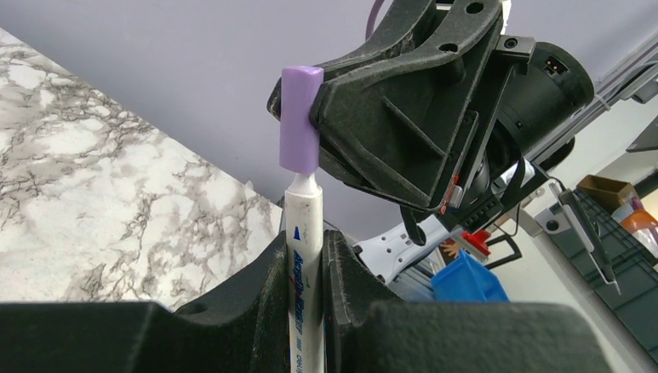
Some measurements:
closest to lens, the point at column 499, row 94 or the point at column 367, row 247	The point at column 499, row 94.
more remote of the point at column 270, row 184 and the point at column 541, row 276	The point at column 541, row 276.
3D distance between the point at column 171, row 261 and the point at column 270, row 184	314 mm.
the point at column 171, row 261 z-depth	453 mm.
